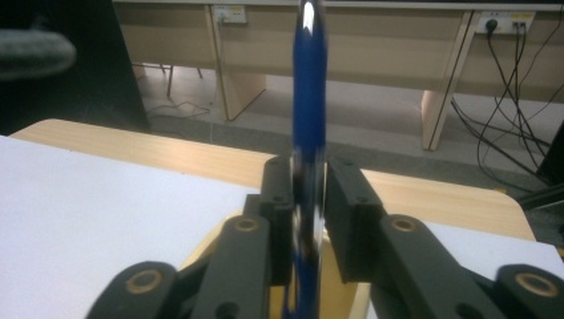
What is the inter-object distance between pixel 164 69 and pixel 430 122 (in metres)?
2.185

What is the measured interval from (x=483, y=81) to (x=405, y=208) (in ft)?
4.211

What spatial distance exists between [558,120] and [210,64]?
2.050m

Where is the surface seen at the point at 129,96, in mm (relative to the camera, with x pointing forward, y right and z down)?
(1313, -693, -288)

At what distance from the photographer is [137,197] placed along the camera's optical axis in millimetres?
343

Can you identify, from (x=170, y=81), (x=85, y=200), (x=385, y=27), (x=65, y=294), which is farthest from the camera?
(x=170, y=81)

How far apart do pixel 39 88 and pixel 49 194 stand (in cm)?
98.2

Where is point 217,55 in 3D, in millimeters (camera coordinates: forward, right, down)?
(1558, -346, -564)

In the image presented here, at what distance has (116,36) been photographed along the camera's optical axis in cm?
116.5

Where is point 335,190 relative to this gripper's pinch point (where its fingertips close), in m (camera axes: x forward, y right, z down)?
(-0.028, 0.007, 0.003)

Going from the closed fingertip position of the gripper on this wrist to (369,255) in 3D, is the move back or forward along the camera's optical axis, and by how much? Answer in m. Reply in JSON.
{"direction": "back", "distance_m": 0.038}

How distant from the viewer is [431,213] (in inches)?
13.11

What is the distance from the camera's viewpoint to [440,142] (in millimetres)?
1587

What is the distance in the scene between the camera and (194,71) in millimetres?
2570

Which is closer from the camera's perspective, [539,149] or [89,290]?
[89,290]

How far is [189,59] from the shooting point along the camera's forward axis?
1.637 meters

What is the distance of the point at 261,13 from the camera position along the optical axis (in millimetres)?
1366

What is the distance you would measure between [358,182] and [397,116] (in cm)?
191.3

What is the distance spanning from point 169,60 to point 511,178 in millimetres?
1881

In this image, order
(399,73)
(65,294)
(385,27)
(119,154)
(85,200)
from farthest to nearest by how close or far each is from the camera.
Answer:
(399,73), (385,27), (119,154), (85,200), (65,294)

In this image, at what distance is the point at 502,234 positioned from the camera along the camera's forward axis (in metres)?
0.306

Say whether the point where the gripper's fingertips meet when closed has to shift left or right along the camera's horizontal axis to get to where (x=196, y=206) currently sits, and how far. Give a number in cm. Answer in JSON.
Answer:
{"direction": "left", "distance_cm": 10.5}

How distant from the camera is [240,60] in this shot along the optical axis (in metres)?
1.556

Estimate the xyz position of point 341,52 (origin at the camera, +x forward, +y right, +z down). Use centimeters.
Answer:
(138.7, 28.7, -51.5)

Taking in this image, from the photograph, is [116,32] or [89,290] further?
[116,32]

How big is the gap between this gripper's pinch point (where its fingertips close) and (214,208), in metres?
0.234

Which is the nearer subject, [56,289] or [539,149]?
[56,289]
